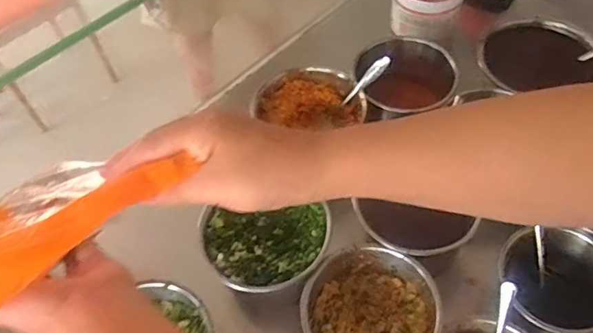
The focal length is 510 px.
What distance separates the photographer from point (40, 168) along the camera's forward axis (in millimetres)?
1818

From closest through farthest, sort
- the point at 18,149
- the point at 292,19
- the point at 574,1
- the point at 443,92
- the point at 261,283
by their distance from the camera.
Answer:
the point at 261,283 < the point at 443,92 < the point at 574,1 < the point at 292,19 < the point at 18,149

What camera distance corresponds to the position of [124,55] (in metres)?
1.882

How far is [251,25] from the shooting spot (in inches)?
56.17

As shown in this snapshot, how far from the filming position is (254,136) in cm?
32.1

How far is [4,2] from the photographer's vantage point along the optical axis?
1.522 meters

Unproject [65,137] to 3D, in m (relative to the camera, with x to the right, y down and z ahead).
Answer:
(-0.807, -0.105, 1.855)

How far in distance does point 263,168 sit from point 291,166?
0.057 feet

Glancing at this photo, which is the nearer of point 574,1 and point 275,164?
point 275,164

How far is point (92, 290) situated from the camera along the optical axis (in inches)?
16.06

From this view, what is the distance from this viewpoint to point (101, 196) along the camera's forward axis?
1.059ft

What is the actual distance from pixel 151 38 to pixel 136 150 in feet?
5.453

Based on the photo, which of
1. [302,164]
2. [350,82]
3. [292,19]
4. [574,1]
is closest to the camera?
[302,164]

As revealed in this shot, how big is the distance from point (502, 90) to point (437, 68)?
0.379ft

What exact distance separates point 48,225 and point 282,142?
0.144 meters

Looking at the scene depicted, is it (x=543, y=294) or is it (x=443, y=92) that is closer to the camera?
(x=543, y=294)

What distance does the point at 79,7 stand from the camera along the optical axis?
1699 millimetres

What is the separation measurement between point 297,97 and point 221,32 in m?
0.750

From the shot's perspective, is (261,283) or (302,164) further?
(261,283)

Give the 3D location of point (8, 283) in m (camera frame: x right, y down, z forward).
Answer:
(-0.160, 0.065, 0.299)

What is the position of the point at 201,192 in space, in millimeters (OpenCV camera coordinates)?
(-59, 16, 327)

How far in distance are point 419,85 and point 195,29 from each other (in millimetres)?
672

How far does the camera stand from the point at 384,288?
631mm
